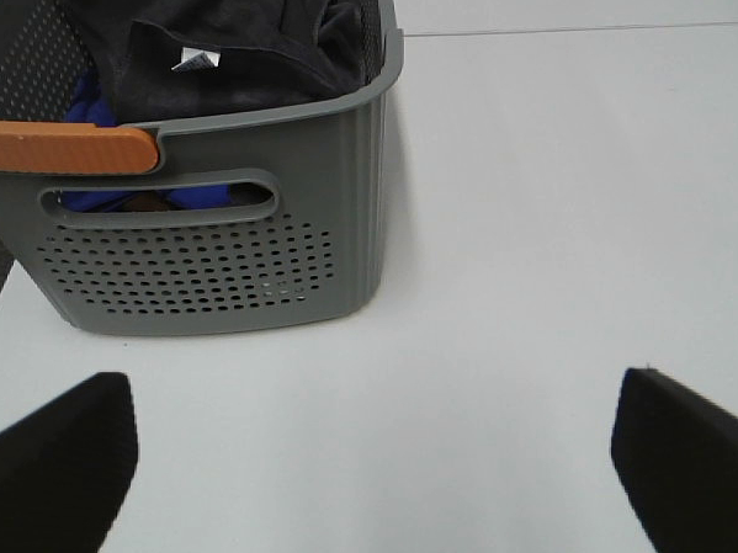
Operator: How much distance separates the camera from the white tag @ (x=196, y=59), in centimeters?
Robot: 42.1 centimeters
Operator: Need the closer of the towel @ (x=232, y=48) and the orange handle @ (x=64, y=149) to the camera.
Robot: the orange handle
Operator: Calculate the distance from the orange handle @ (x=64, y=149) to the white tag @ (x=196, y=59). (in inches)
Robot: 6.7 inches
